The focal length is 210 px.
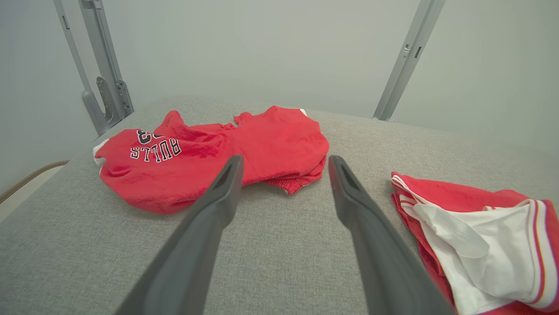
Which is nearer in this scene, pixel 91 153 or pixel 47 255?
pixel 47 255

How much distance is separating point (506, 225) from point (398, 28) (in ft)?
2.14

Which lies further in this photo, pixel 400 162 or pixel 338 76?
pixel 338 76

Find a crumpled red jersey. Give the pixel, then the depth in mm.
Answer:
(261, 140), 309 mm

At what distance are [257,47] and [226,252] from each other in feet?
2.18

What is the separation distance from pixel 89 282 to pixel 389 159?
0.41 metres

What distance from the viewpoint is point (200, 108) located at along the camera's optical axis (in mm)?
443

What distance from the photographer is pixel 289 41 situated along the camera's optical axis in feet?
2.27

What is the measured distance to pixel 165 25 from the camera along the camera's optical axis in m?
0.69

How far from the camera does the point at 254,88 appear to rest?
79.2cm

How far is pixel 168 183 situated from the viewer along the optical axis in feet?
0.73

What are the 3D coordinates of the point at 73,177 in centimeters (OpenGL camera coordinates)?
(-27.5, -3.8, -27.2)

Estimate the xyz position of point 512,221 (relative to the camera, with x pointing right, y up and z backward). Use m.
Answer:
(0.227, -0.070, -0.194)

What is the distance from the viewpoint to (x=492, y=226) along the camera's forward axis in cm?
20.2

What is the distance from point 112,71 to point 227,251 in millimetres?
907

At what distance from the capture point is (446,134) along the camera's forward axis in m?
0.48

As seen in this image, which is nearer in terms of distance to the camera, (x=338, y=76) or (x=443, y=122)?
(x=338, y=76)

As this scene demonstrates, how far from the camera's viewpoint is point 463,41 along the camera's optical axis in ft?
2.13
